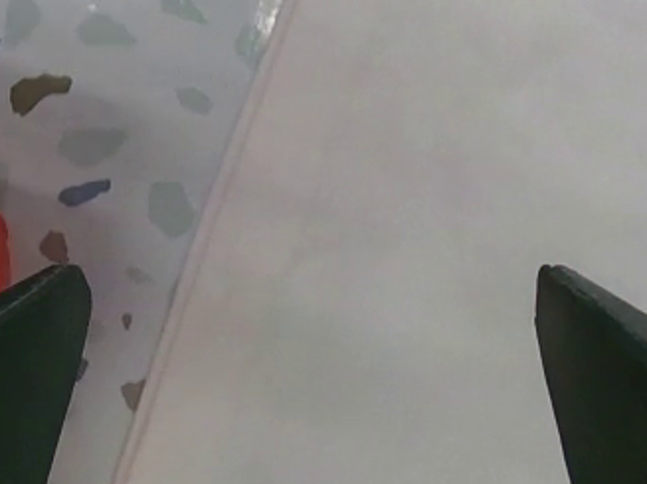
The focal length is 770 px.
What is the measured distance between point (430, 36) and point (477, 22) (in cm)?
1.7

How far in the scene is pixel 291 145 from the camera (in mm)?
246

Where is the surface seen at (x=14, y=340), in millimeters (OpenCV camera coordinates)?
(-46, 14, 118)

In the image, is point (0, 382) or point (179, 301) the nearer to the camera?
point (0, 382)

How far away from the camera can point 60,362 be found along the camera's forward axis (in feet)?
0.452

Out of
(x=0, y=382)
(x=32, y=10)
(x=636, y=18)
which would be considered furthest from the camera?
(x=636, y=18)

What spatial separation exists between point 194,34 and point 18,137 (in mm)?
62

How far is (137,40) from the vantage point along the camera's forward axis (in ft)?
0.767

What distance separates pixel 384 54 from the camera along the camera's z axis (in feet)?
0.798

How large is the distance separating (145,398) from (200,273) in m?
0.045

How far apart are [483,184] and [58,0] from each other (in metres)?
0.147

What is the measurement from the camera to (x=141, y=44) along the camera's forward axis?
234mm

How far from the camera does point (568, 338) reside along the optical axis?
5.06 inches

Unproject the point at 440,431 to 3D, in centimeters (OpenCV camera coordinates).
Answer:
(4.0, 6.5, 27.2)

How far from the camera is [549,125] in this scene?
0.834ft

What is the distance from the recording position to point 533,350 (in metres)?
0.270

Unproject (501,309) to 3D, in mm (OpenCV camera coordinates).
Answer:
(61, 23, 266)

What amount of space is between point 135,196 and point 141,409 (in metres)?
0.070

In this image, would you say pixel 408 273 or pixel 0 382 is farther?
pixel 408 273

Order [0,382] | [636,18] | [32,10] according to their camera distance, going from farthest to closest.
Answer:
[636,18]
[32,10]
[0,382]

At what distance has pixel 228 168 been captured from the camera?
24.5 centimetres

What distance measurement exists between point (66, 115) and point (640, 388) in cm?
19.1

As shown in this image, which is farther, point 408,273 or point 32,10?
point 408,273
